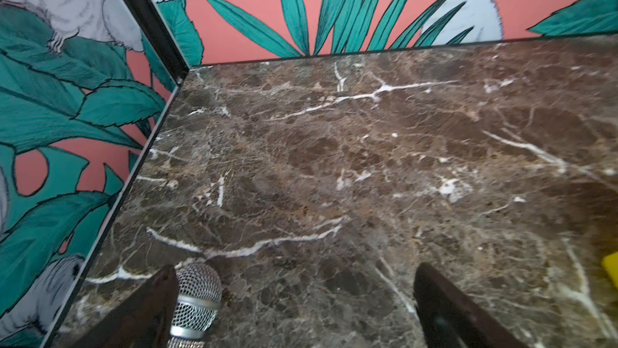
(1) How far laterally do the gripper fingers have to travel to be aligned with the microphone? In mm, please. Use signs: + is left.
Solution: 78
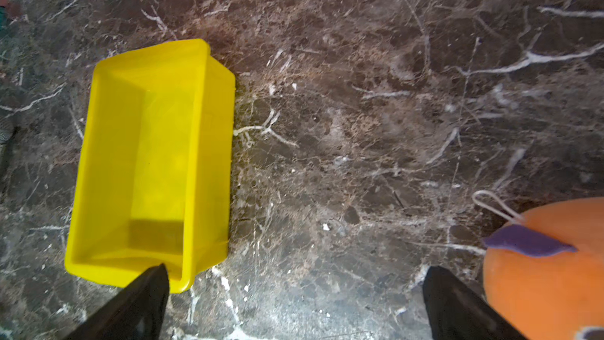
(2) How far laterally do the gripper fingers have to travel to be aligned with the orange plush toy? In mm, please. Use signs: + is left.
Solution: -150
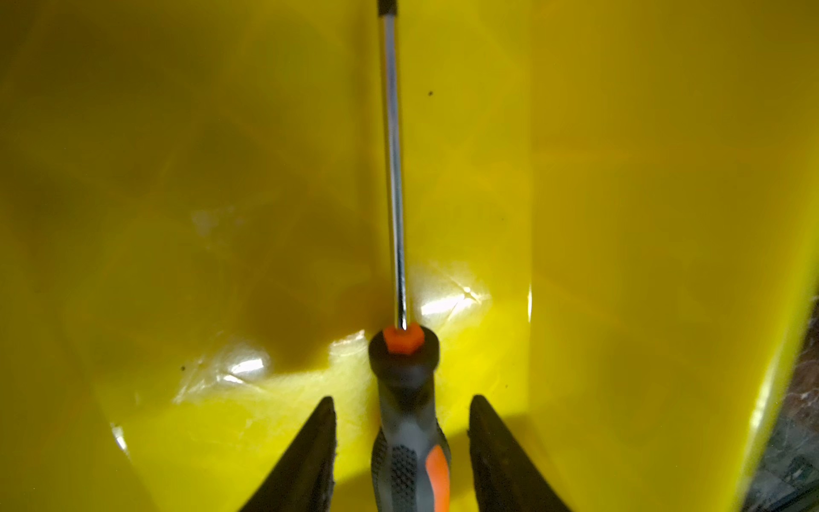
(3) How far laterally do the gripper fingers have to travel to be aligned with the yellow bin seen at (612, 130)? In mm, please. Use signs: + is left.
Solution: -56
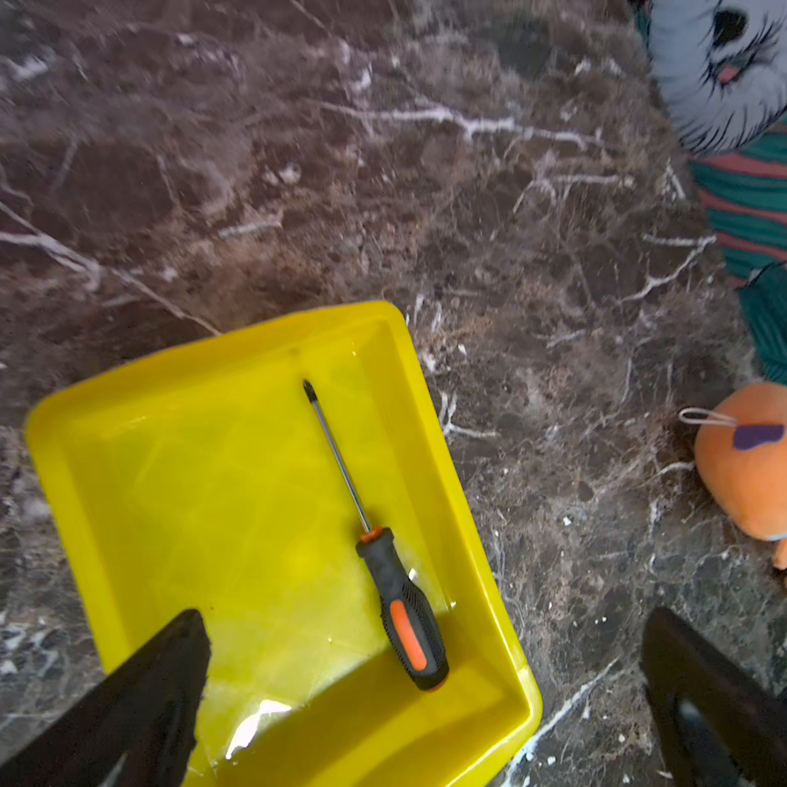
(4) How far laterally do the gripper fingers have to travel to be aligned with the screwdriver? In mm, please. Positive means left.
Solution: 6
